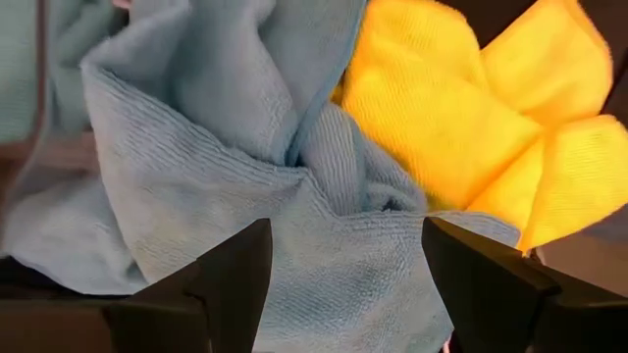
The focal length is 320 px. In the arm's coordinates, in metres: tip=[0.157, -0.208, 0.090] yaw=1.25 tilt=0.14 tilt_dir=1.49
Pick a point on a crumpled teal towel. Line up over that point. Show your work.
Crumpled teal towel: at (226, 176)
Where the gripper would land: (330, 202)
Error right in the image ≈ -0.043 m
Error up in the image ≈ 0.013 m
Image right, in the arm's axes = (cos(yaw), sin(yaw)) = (cos(1.25), sin(1.25)) = (0.315, 0.949)
Image up, in the arm's axes = (-sin(yaw), cos(yaw)) = (-0.949, 0.315)
Move = error right × image right + error up × image up = -0.043 × (0.315, 0.949) + 0.013 × (-0.949, 0.315) = (-0.026, -0.037) m
Goal = tip + move = (0.157, -0.208) + (-0.026, -0.037) = (0.131, -0.245) m
Length of the move = √((-0.026)² + (-0.037)²) = 0.045 m
Lined up before moving (within 0.02 m)? 0.045 ≥ 0.02, so no
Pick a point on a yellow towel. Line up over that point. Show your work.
Yellow towel: at (442, 108)
Where the gripper would land: (330, 202)
Error right in the image ≈ 0.068 m
Error up in the image ≈ 0.035 m
Image right, in the arm's axes = (cos(yaw), sin(yaw)) = (cos(1.25), sin(1.25)) = (0.315, 0.949)
Image up, in the arm's axes = (-sin(yaw), cos(yaw)) = (-0.949, 0.315)
Move = error right × image right + error up × image up = 0.068 × (0.315, 0.949) + 0.035 × (-0.949, 0.315) = (-0.012, 0.076) m
Goal = tip + move = (0.157, -0.208) + (-0.012, 0.076) = (0.145, -0.132) m
Length of the move = √((-0.012)² + 0.076²) = 0.077 m
Lined up before moving (within 0.02 m)? 0.077 ≥ 0.02, so no
